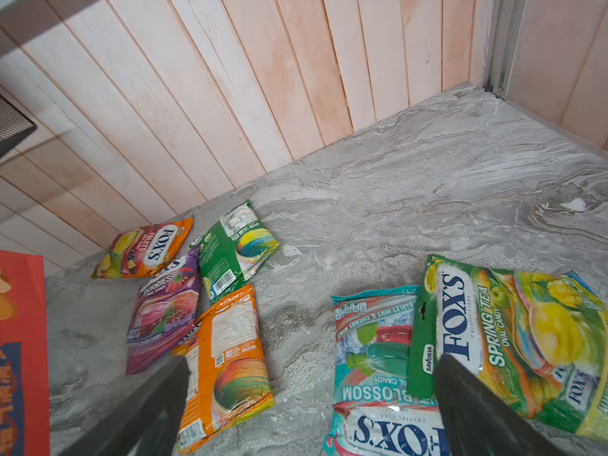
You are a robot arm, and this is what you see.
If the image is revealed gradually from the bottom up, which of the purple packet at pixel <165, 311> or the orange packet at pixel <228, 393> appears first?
The orange packet.
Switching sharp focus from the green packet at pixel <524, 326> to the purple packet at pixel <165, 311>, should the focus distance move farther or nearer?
Farther.
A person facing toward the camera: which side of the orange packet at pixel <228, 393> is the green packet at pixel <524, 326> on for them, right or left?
Left.
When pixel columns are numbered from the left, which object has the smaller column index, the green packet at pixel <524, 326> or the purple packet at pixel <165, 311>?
The purple packet.
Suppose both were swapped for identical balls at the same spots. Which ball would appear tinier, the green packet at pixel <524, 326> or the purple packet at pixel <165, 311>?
The purple packet.
